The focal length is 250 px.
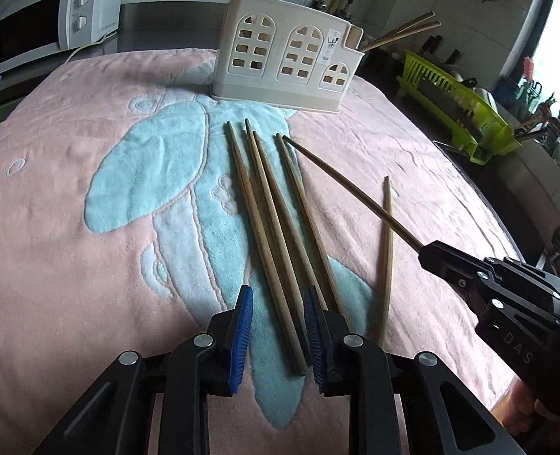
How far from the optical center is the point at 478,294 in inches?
3.99

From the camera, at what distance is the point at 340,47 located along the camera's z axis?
257mm

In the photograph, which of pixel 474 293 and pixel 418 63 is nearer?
pixel 474 293

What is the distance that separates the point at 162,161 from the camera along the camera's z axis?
7.54 inches

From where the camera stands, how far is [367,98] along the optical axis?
1.579ft

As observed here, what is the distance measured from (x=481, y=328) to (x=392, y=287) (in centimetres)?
9.2

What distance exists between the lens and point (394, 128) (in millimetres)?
400

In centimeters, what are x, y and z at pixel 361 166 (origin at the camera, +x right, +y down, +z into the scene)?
(9.3, -7.0, 27.2)

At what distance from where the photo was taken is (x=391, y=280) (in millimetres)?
178

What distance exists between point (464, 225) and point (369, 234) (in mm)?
190

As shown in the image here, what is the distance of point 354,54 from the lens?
271 mm

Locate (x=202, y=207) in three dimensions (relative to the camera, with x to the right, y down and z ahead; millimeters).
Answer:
(-56, -15, 176)

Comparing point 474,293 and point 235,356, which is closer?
point 235,356

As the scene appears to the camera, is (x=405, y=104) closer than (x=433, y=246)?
No

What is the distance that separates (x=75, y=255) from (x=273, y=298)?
132mm

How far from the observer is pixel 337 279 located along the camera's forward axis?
0.559ft

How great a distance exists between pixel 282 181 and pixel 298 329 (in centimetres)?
12.6
